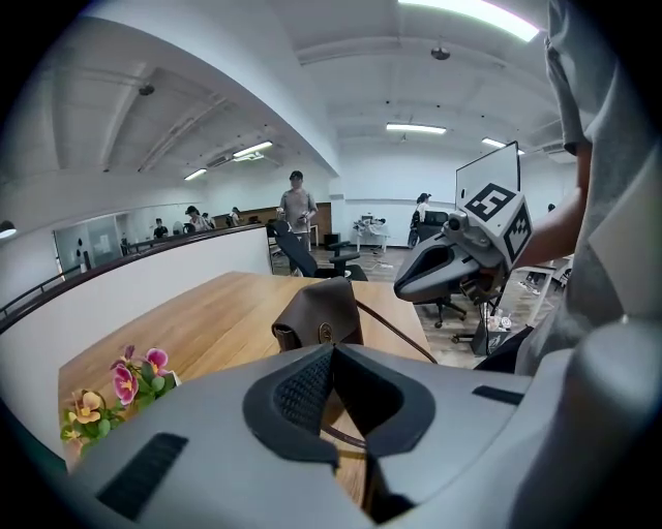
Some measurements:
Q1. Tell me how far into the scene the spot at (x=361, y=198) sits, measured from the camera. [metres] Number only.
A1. 4.2

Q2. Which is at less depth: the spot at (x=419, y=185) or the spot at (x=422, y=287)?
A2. spot at (x=422, y=287)

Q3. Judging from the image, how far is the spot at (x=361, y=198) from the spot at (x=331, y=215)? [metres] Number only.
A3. 1.0

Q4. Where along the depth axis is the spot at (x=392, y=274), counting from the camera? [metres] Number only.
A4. 2.8

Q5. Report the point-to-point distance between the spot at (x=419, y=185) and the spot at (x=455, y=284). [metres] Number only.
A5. 4.8

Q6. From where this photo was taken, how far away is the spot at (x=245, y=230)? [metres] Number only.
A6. 1.0

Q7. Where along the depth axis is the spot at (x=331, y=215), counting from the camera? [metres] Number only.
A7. 4.6

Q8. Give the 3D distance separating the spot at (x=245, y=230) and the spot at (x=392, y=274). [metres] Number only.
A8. 2.5

